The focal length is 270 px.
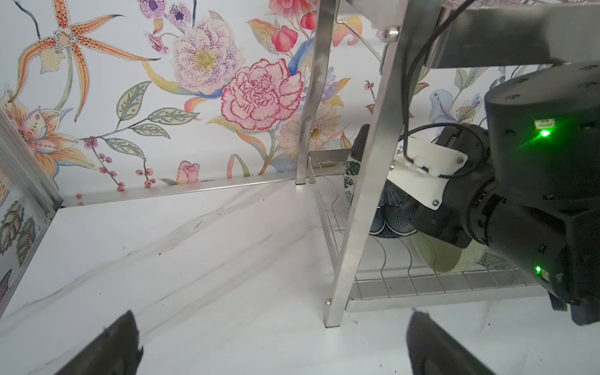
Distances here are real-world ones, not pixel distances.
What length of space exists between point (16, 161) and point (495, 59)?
66.4 cm

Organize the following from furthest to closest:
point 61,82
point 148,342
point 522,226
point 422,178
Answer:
1. point 61,82
2. point 148,342
3. point 422,178
4. point 522,226

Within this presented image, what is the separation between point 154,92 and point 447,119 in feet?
2.069

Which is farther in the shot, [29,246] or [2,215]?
[29,246]

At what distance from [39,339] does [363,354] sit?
0.428 meters

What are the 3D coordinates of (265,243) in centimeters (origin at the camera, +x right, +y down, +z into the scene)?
(-6.1, 8.9, 47.3)

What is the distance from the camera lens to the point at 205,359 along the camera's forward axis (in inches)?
13.74

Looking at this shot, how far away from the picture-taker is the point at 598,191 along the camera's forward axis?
156 mm

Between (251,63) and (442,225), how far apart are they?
37.5 centimetres

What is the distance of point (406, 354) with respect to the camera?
0.377 metres

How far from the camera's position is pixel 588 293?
7.02 inches

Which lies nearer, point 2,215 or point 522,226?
point 522,226

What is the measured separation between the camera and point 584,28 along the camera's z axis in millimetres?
161

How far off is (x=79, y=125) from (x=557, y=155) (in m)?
0.608

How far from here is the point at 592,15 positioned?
157 millimetres

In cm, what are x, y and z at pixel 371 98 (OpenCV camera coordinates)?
(14.5, -17.4, 57.7)

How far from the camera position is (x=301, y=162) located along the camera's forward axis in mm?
535

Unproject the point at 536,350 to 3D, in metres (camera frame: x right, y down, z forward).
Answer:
(0.302, 0.195, 0.397)

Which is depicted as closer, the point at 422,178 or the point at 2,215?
the point at 422,178

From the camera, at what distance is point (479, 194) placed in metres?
0.230

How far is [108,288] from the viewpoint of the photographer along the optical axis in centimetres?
39.6

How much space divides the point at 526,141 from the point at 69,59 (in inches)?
21.69

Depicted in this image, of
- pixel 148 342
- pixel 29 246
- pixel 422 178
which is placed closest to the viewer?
pixel 422 178
